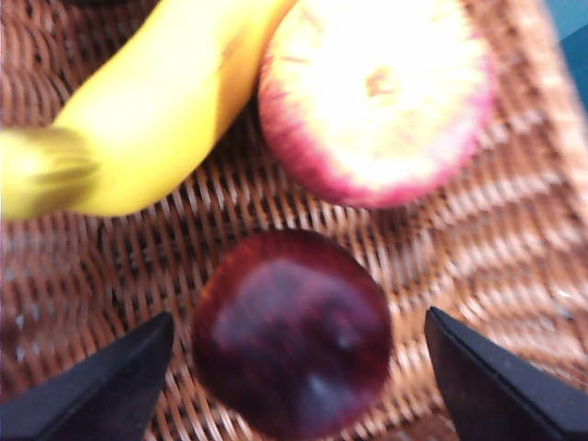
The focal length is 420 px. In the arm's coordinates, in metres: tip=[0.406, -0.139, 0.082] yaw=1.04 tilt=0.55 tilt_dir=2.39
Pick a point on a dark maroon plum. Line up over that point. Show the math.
Dark maroon plum: at (292, 337)
Going straight down, the gripper lands at: (304, 321)
Error right in the picture ≈ -0.005 m
Error up in the picture ≈ -0.003 m
Picture right, in the arm's axes = (cos(yaw), sin(yaw)) = (cos(1.04), sin(1.04)) = (0.506, 0.862)
Picture up, in the arm's axes = (-sin(yaw), cos(yaw)) = (-0.862, 0.506)
Move = error right × picture right + error up × picture up = -0.005 × (0.506, 0.862) + (-0.003) × (-0.862, 0.506) = (0.000, -0.006) m
New position = tip + move = (0.406, -0.139) + (0.000, -0.006) = (0.406, -0.145) m
Distance to move = √(0.000² + (-0.006)²) = 0.006 m
Lined up before moving (within 0.02 m)? 0.006 < 0.02, so yes
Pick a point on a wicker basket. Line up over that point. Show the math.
Wicker basket: at (491, 250)
Going straight down, the gripper lands at: (304, 321)
Error right in the picture ≈ 0.075 m
Error up in the picture ≈ 0.024 m
Picture right, in the arm's axes = (cos(yaw), sin(yaw)) = (cos(1.04), sin(1.04)) = (0.506, 0.862)
Picture up, in the arm's axes = (-sin(yaw), cos(yaw)) = (-0.862, 0.506)
Move = error right × picture right + error up × picture up = 0.075 × (0.506, 0.862) + 0.024 × (-0.862, 0.506) = (0.017, 0.077) m
New position = tip + move = (0.406, -0.139) + (0.017, 0.077) = (0.423, -0.062) m
Distance to move = √(0.017² + 0.077²) = 0.079 m
Lined up before moving (within 0.02 m)? 0.079 ≥ 0.02, so no
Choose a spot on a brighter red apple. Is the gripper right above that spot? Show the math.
Brighter red apple: at (377, 87)
Going straight down, the gripper lands at: (304, 321)
Error right in the picture ≈ 0.017 m
Error up in the picture ≈ 0.062 m
Picture right, in the arm's axes = (cos(yaw), sin(yaw)) = (cos(1.04), sin(1.04)) = (0.506, 0.862)
Picture up, in the arm's axes = (-sin(yaw), cos(yaw)) = (-0.862, 0.506)
Move = error right × picture right + error up × picture up = 0.017 × (0.506, 0.862) + 0.062 × (-0.862, 0.506) = (-0.045, 0.046) m
New position = tip + move = (0.406, -0.139) + (-0.045, 0.046) = (0.361, -0.093) m
Distance to move = √((-0.045)² + 0.046²) = 0.064 m
Lined up (within 0.02 m)? 0.064 ≥ 0.02, so no
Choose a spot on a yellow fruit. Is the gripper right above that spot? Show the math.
Yellow fruit: at (148, 117)
Going straight down, the gripper lands at: (304, 321)
Error right in the picture ≈ -0.043 m
Error up in the picture ≈ 0.053 m
Picture right, in the arm's axes = (cos(yaw), sin(yaw)) = (cos(1.04), sin(1.04)) = (0.506, 0.862)
Picture up, in the arm's axes = (-sin(yaw), cos(yaw)) = (-0.862, 0.506)
Move = error right × picture right + error up × picture up = -0.043 × (0.506, 0.862) + 0.053 × (-0.862, 0.506) = (-0.067, -0.010) m
New position = tip + move = (0.406, -0.139) + (-0.067, -0.010) = (0.339, -0.149) m
Distance to move = √((-0.067)² + (-0.010)²) = 0.068 m
Lined up (within 0.02 m)? 0.068 ≥ 0.02, so no
